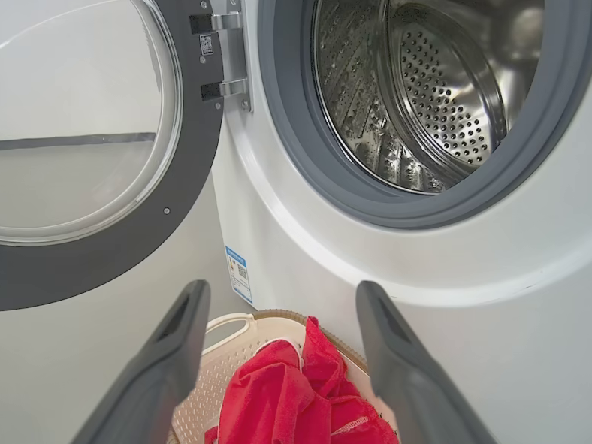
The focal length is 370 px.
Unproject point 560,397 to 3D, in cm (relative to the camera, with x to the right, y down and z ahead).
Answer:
(20.5, 13.6, 29.0)

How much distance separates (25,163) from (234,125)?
0.252 m

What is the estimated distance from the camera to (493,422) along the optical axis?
0.347 m

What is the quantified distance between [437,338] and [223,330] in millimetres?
259

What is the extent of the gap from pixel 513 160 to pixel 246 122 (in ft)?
1.072

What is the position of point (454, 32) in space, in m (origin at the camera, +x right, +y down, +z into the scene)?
(0.235, -0.282, 0.566)

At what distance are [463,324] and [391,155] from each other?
37.0 centimetres

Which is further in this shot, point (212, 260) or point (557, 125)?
point (212, 260)

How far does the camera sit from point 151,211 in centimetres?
45.7

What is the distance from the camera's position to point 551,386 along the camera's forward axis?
0.291 metres

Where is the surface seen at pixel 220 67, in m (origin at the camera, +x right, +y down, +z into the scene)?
(-0.091, -0.186, 0.442)

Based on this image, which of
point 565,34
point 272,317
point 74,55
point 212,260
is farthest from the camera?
point 212,260

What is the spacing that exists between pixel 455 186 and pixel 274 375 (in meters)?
0.243

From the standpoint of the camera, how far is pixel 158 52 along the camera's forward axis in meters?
0.399

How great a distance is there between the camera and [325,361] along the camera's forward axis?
42.0cm

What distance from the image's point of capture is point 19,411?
49.3 centimetres

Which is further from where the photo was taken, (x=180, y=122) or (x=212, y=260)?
(x=212, y=260)

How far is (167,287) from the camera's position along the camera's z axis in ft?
2.420

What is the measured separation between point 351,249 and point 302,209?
0.084 metres

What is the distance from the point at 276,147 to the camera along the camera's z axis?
47.1cm

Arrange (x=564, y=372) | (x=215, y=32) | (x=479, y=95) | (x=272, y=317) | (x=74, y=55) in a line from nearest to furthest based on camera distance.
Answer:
(x=564, y=372) → (x=74, y=55) → (x=215, y=32) → (x=272, y=317) → (x=479, y=95)

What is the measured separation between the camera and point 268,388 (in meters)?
0.363

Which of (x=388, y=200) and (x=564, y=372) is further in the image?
(x=388, y=200)
